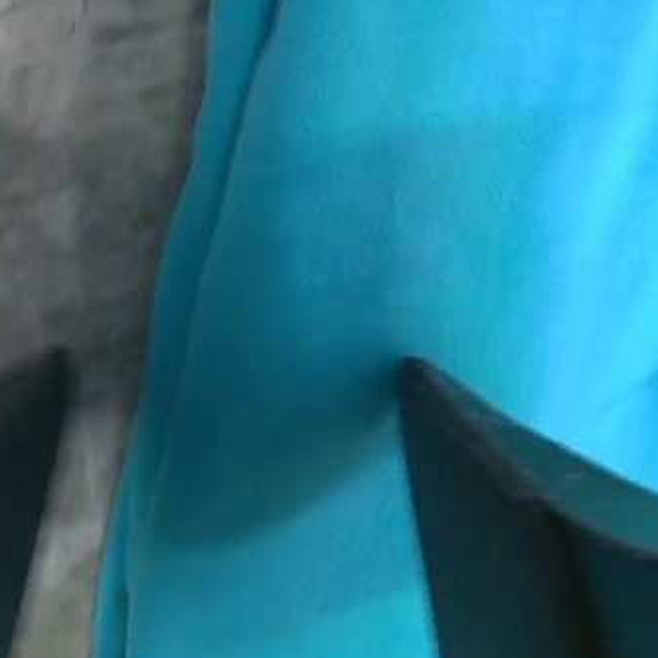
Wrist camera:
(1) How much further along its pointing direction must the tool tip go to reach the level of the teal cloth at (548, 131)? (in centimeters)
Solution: Roughly 3.9 cm
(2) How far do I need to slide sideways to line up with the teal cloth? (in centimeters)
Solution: Right by 6.2 cm
